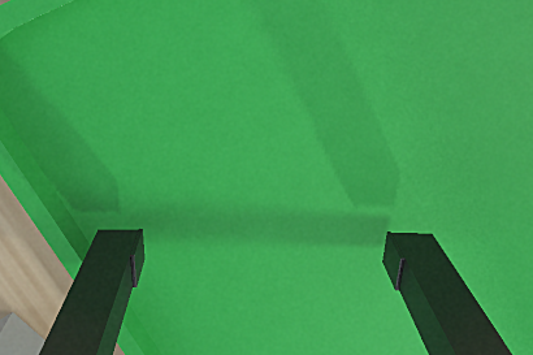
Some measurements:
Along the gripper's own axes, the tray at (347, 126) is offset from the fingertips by 2.5 centimeters to the right, 3.8 centimeters up and 0.8 centimeters forward.
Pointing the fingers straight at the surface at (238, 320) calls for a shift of 0.8 centimeters to the left and 3.8 centimeters down.
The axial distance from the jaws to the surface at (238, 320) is 0.7 centimeters.
